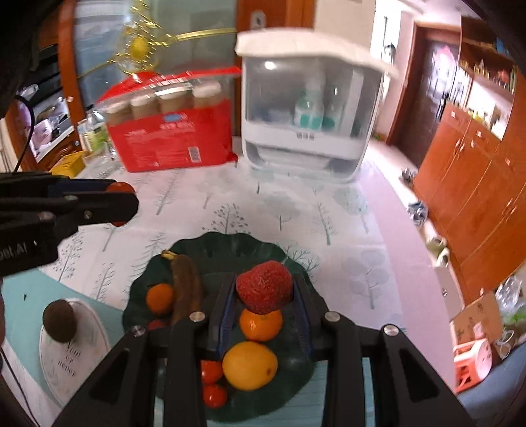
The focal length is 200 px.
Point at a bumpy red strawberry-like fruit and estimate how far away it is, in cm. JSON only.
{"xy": [263, 288], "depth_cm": 9.9}
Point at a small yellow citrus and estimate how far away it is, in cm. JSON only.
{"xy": [249, 364], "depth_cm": 14.9}
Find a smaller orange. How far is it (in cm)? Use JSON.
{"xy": [262, 328], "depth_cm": 18.4}
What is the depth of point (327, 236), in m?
0.31
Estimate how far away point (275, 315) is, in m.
0.19
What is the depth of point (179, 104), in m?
0.31
